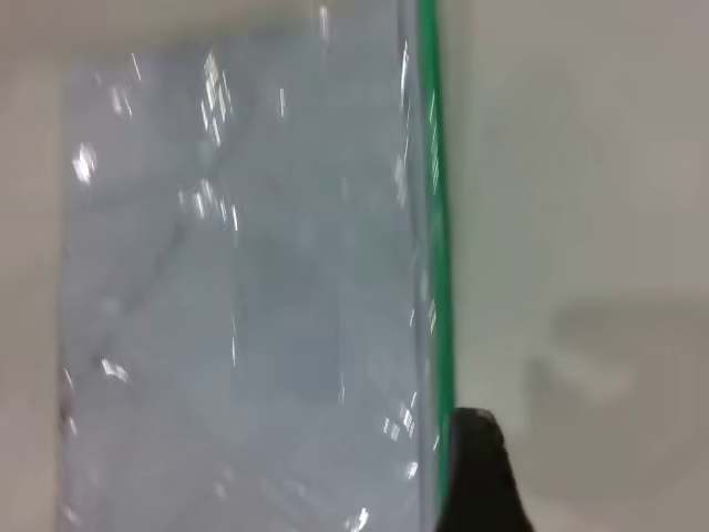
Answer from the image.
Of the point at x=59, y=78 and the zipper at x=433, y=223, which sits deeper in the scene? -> the point at x=59, y=78
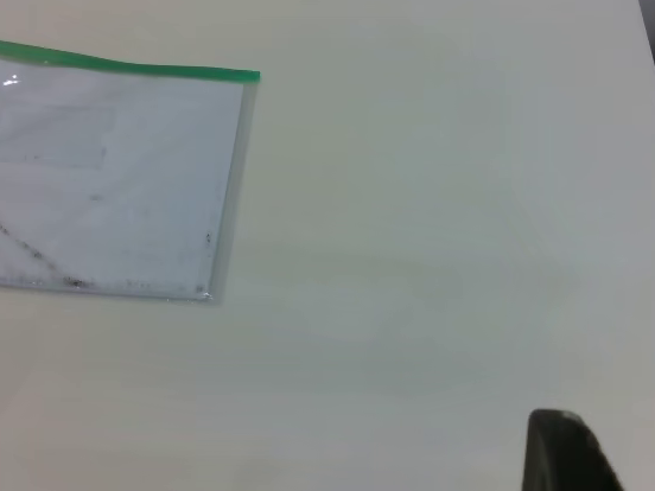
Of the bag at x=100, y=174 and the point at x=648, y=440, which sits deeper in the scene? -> the bag at x=100, y=174
